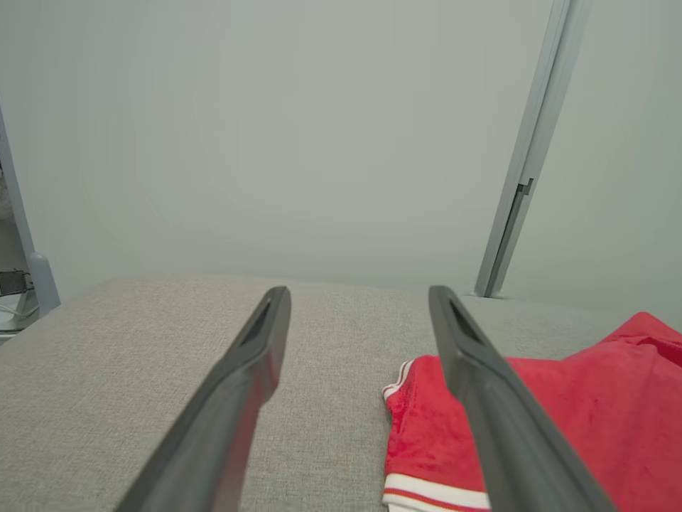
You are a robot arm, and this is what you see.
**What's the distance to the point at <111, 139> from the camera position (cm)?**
~65.6 cm

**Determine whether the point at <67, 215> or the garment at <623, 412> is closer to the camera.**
The garment at <623, 412>

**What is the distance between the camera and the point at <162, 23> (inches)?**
~22.8 in

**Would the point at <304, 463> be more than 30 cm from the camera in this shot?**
Nope

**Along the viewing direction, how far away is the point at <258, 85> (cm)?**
~62.1 cm

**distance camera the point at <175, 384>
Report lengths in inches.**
~11.4 in

